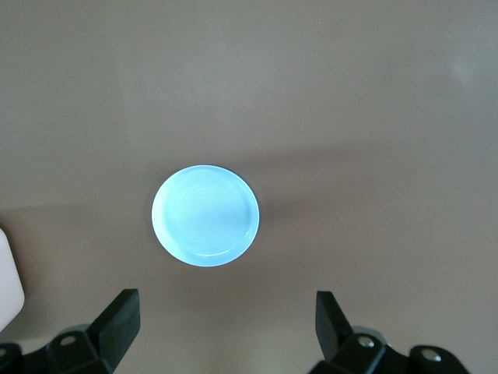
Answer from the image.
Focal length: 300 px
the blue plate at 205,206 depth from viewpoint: 21.0 in
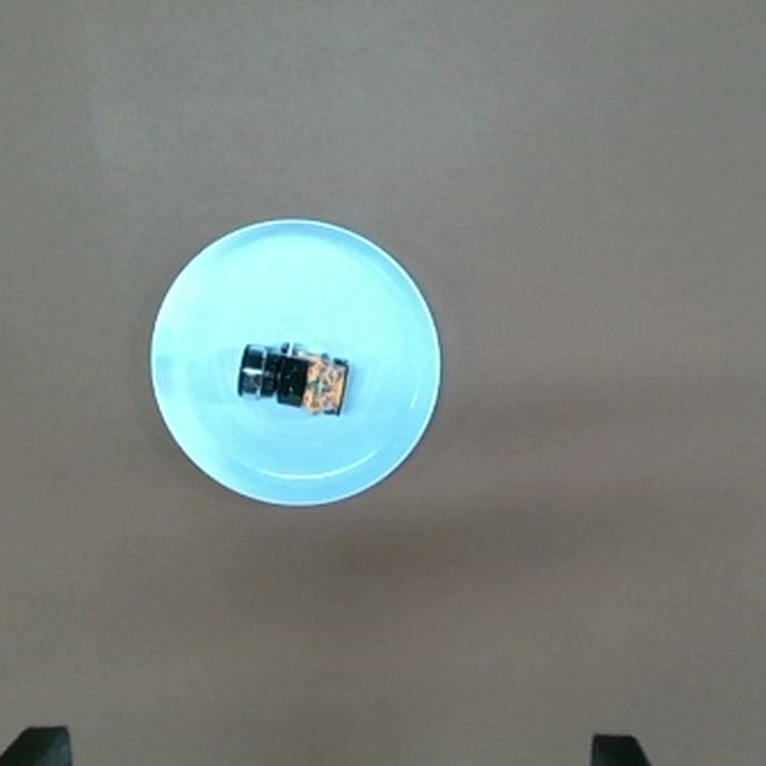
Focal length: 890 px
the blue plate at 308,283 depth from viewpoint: 22.4 in
